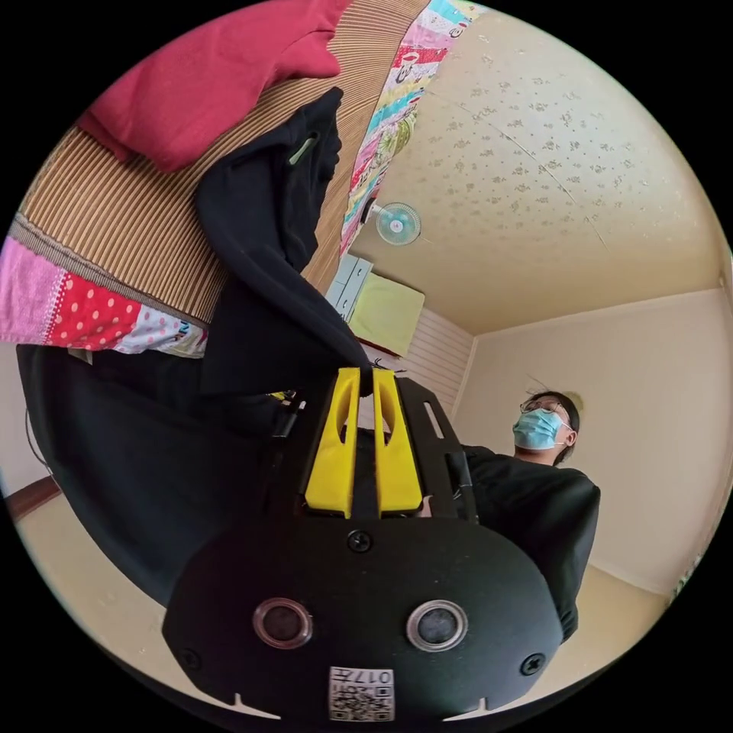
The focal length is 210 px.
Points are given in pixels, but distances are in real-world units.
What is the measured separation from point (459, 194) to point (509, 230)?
0.46m

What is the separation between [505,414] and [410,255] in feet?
6.82

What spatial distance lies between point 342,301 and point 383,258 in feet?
2.09

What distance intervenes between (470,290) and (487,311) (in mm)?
453

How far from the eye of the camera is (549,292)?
1562 millimetres

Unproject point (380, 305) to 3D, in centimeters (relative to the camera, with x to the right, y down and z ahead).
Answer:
(11.0, -79.5, 247.0)

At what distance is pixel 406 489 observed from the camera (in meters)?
0.07

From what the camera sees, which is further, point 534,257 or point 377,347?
point 377,347

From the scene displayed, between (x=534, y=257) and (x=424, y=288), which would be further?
(x=424, y=288)

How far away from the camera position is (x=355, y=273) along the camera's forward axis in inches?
88.34

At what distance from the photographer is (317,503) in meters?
0.06

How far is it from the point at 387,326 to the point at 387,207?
1.44m

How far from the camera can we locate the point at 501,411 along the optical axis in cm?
232.3

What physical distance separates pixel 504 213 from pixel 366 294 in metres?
1.68

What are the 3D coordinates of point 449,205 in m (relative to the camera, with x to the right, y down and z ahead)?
(0.547, -1.170, 1.178)

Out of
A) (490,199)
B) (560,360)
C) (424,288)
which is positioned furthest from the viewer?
(424,288)

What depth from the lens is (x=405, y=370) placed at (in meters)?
2.79

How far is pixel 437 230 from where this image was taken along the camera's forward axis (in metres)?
1.46

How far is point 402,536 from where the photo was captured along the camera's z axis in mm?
47

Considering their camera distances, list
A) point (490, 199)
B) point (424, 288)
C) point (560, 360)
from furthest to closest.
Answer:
point (424, 288), point (560, 360), point (490, 199)

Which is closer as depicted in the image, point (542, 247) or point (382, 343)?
point (542, 247)

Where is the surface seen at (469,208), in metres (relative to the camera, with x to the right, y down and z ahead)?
(0.683, -1.135, 1.137)

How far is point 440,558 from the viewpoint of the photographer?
1.62 inches
